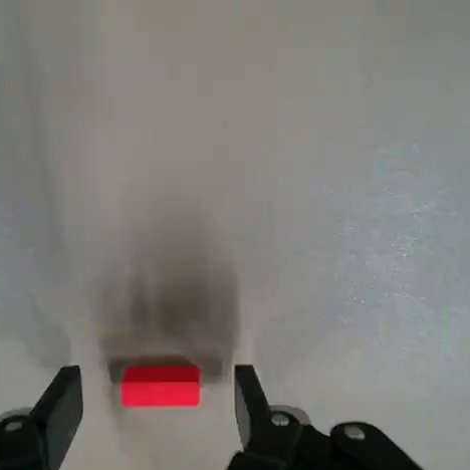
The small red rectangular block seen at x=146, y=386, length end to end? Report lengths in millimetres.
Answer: Roughly 32 millimetres.
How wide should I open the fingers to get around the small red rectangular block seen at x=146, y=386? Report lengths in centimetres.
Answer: Roughly 1.5 centimetres.
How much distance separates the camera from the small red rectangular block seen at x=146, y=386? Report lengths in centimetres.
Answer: Roughly 15.6 centimetres.
